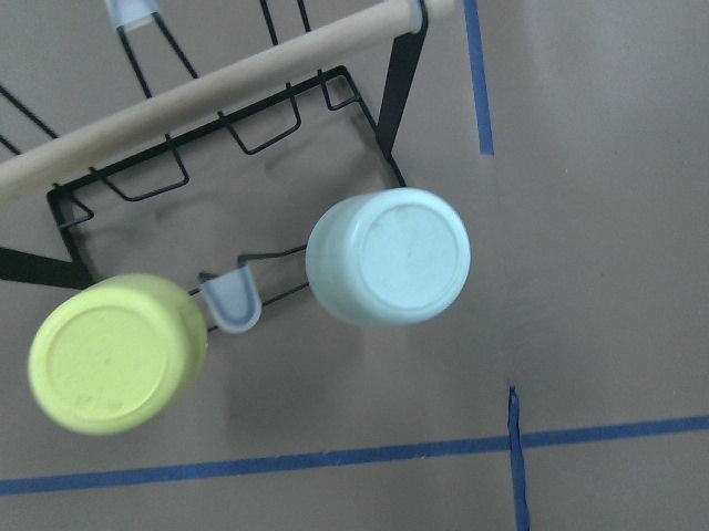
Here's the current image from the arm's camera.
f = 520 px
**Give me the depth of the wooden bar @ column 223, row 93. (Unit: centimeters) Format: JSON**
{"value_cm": 19.6}

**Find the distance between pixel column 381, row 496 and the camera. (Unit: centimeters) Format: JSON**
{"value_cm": 35.7}

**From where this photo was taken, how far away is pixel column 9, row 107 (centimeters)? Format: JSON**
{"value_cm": 37.3}

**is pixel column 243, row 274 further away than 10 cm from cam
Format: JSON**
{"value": true}

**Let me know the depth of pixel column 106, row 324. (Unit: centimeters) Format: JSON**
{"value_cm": 20.6}

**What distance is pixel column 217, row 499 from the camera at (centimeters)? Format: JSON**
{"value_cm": 35.1}

